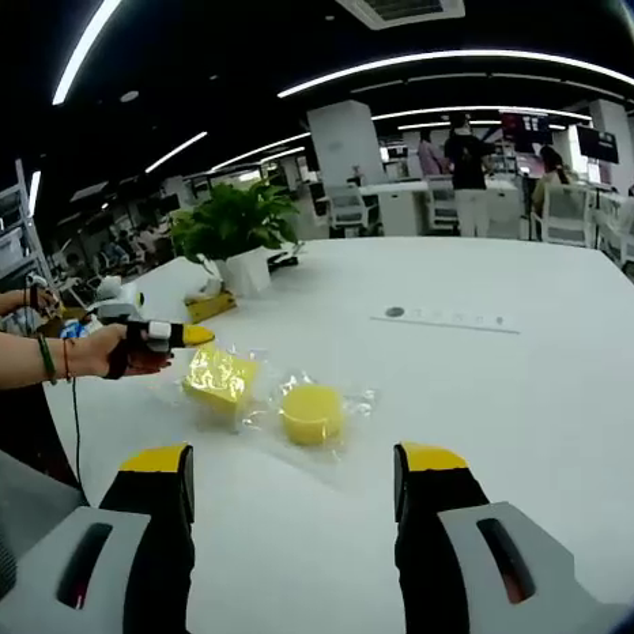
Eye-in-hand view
[request] Would cropping away the right half of the photo leave the large pale yellow silicone block at pixel 219,380 in it?
(a) no
(b) yes
[reply] (b) yes
[request] If the potted plant and the small round yellow block at pixel 310,407 were lined up directly in front of the lens without changing how far each is from it, which would be at least partly hidden, the potted plant or the small round yellow block at pixel 310,407?
(a) the potted plant
(b) the small round yellow block
[reply] (a) the potted plant
[request] At a constant speed, which of the small round yellow block at pixel 310,407 or the potted plant would the camera reach sooner if heading straight for it?
(a) the small round yellow block
(b) the potted plant
[reply] (a) the small round yellow block
[request] Where would you grab the large pale yellow silicone block at pixel 219,380, its right or left side, to pull it in toward the middle of the image?
(a) left
(b) right
[reply] (b) right
